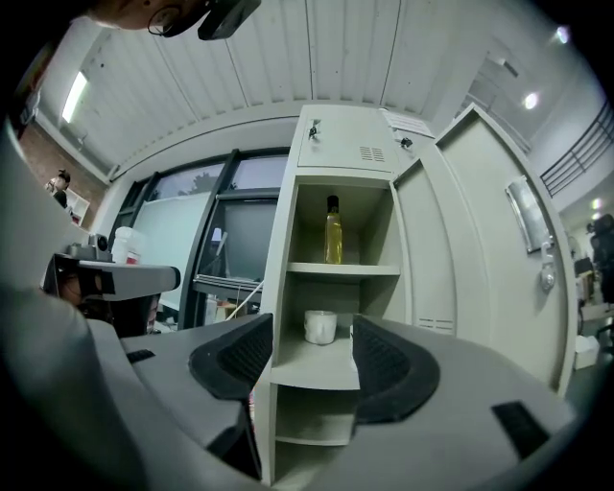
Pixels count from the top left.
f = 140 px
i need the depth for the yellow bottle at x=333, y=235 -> ~363mm
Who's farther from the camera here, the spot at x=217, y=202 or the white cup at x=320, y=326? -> The spot at x=217, y=202
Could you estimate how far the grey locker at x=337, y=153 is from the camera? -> ~369mm
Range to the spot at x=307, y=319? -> ~400mm
